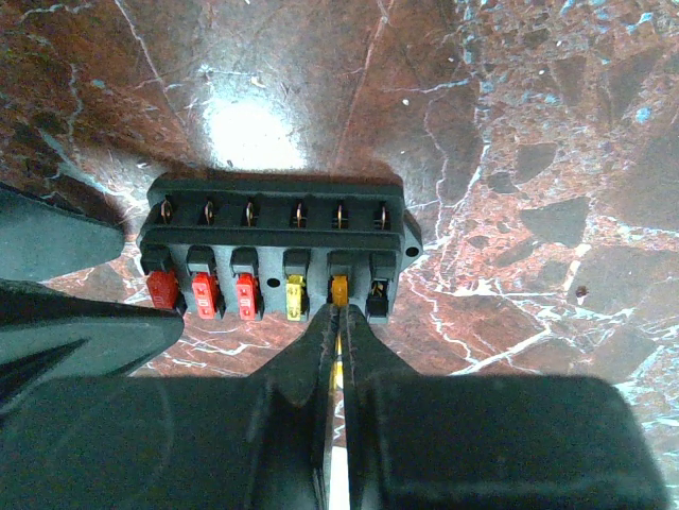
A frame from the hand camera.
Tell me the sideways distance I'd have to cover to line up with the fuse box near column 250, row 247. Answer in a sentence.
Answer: Lining my fingers up with the fuse box takes a sideways move of 2.5 cm to the left.
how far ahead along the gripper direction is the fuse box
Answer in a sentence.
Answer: Depth-wise, along the approach, the fuse box lies in front of the fingers by 1.0 cm.
